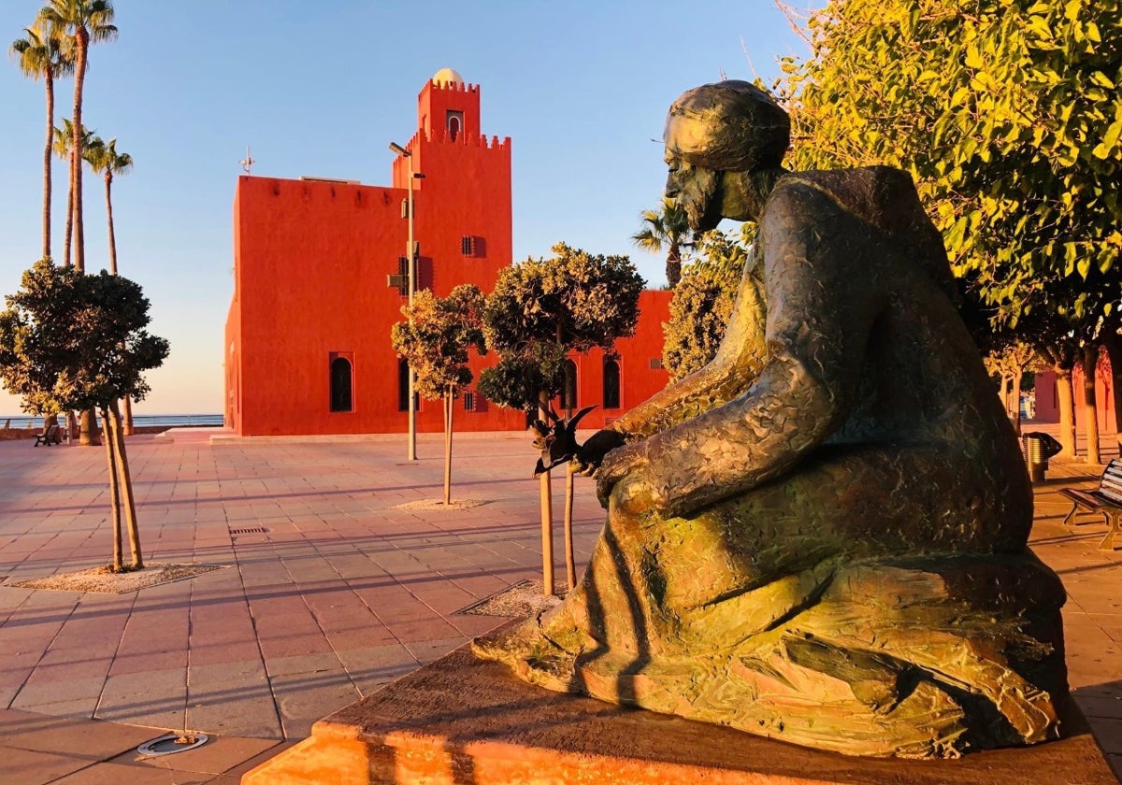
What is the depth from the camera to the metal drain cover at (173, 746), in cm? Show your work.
Edges: (136, 750), (209, 736)
Real size across the line of sight ≈ 33.5 cm
Size in pixels = √((209 - 136)² + (750 - 736)²) = 74 px
Focal length ≈ 850 px
Depth = focal length × real size / size in pixels = 850 × 33.5 / 74 = 384.8 cm
